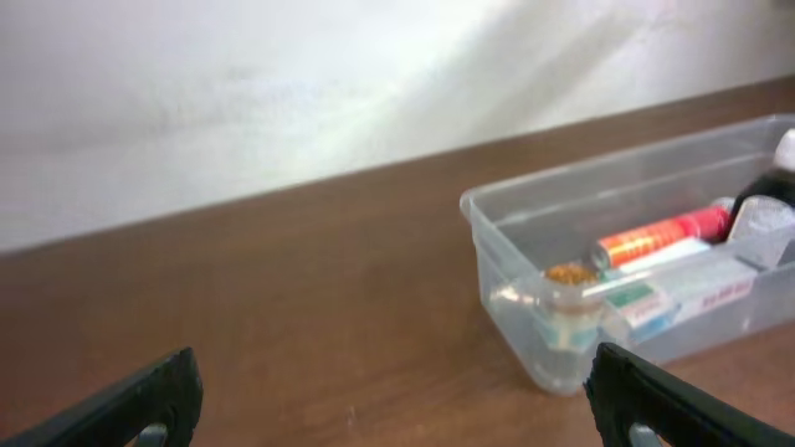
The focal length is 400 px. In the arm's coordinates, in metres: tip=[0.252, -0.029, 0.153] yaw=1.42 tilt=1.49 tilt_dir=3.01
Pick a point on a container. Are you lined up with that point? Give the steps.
Container: at (509, 266)
Going straight down, the gripper lands: below the image
Offset right in the image ≈ 0.058 m
Offset up in the image ≈ 0.129 m
Image right, in the arm's axes = (cos(yaw), sin(yaw)) = (cos(1.42), sin(1.42)) = (0.150, 0.989)
Image up, in the arm's axes = (-sin(yaw), cos(yaw)) = (-0.989, 0.150)
Move = offset right × image right + offset up × image up = 0.058 × (0.150, 0.989) + 0.129 × (-0.989, 0.150) = (-0.119, 0.077) m
Goal = tip + move = (0.252, -0.029) + (-0.119, 0.077) = (0.133, 0.048) m
Length of the move = √((-0.119)² + 0.077²) = 0.142 m
Lined up (within 0.02 m)? 0.142 ≥ 0.02, so no
